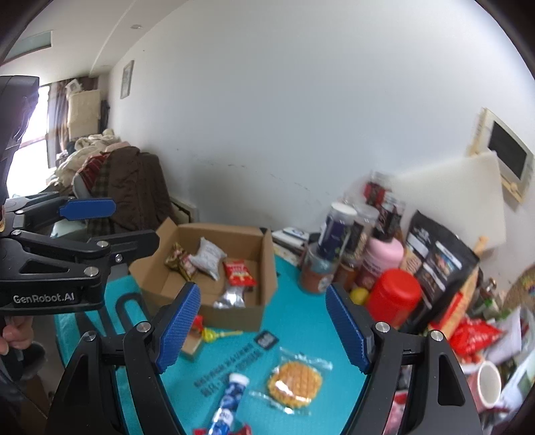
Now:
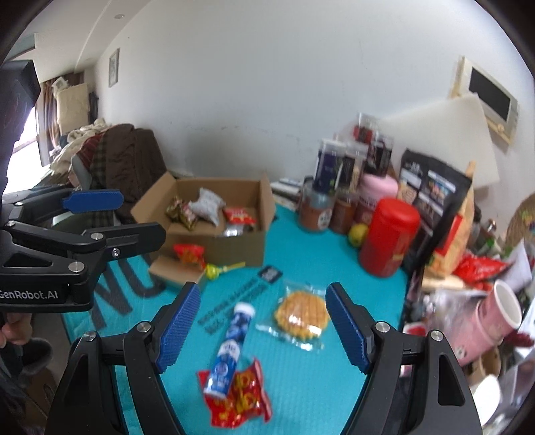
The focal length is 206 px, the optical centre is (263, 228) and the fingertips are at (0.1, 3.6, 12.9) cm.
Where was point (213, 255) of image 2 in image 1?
[211, 321]
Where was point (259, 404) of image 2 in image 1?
out of view
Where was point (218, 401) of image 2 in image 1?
out of view
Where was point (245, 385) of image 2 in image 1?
out of view
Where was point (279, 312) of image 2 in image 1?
[272, 382]
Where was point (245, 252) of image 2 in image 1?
[243, 324]
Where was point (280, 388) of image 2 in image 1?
out of view
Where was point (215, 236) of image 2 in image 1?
[214, 305]
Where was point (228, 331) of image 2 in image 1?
[223, 399]
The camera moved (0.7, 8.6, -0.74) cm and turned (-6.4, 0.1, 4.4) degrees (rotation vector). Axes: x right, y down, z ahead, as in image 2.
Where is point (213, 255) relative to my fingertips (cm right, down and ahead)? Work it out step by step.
Match in image 1: (211, 321)
Lens distortion: too large to triangulate
Depth ≈ 36.0 cm
Right of the camera ≈ -9.0 cm
Down from the camera ≈ 4.8 cm
Offset = (right, down, depth) − fingertips = (-9.0, 4.8, 36.0) − (0.1, 3.6, 12.9) = (-9.1, 1.2, 23.1) cm
Is that point where the fingertips would close? no
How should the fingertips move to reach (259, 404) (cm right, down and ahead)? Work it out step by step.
Match in image 1: out of view, so can't triangulate
Depth ≈ 16.6 cm
Right of the camera ≈ -0.5 cm
Down from the camera ≈ 19.6 cm
Offset = (right, down, depth) − fingertips = (-0.5, 19.6, 16.6) − (0.1, 3.6, 12.9) = (-0.6, 16.0, 3.7) cm
Is that point where the fingertips would close? no
